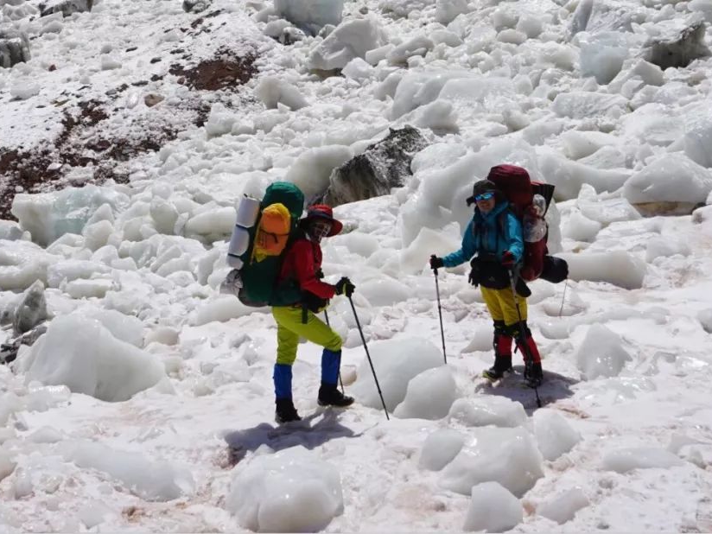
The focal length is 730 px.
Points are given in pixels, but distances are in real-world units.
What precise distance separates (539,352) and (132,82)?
1096cm

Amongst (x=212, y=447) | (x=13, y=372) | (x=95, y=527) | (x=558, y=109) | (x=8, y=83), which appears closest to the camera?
(x=95, y=527)

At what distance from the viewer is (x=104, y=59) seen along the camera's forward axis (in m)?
14.6

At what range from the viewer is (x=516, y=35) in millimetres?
11620

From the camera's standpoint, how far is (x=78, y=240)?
8.58 metres

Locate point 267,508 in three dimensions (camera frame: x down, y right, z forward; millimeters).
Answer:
(1057, -388, 3192)

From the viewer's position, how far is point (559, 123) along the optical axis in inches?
348

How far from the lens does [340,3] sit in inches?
594

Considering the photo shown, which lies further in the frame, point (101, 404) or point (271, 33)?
point (271, 33)

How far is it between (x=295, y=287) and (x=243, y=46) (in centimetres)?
1132

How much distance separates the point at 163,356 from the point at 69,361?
30.7 inches

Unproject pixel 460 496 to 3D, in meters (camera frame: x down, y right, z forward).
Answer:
(1.03, 0.47, 3.27)

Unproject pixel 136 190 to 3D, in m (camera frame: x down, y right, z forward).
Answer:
(-1.07, -3.05, 10.14)

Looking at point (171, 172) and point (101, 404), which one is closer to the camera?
point (101, 404)

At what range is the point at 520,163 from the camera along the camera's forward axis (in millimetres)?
6994

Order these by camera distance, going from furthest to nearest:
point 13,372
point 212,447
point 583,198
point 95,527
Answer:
point 583,198
point 13,372
point 212,447
point 95,527

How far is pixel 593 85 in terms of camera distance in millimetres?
9635

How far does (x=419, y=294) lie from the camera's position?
19.8ft

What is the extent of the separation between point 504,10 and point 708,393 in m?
9.81

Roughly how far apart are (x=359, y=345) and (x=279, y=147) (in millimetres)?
5845

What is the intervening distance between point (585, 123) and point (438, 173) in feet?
8.17

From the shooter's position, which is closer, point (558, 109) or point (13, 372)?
point (13, 372)

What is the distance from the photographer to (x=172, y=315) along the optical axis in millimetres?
6506
